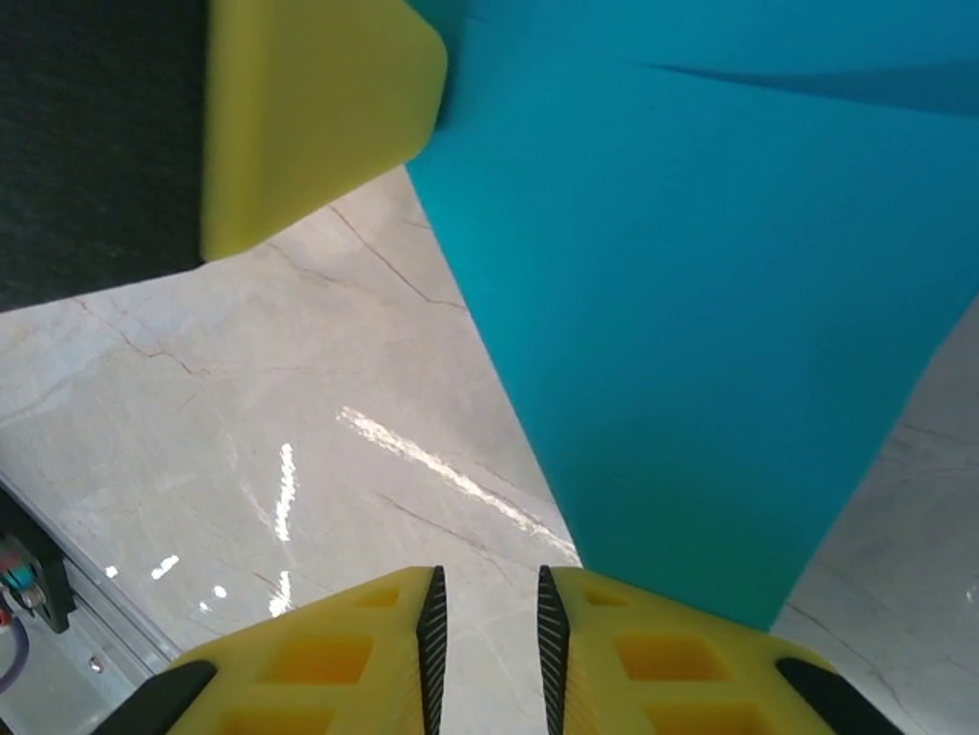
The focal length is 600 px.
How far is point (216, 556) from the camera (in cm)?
19.2
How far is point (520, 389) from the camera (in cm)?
9.7
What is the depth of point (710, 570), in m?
0.086
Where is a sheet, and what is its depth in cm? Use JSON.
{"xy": [689, 307], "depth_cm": 7.7}
